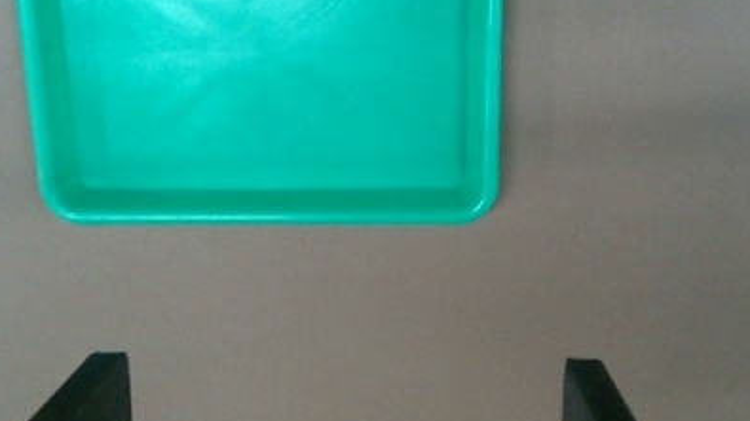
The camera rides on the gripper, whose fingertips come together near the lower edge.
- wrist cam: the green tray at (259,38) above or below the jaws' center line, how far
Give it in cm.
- up: 9.1 cm
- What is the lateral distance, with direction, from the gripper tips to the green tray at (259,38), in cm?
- left: 8.9 cm
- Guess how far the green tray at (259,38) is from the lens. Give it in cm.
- 53.6 cm
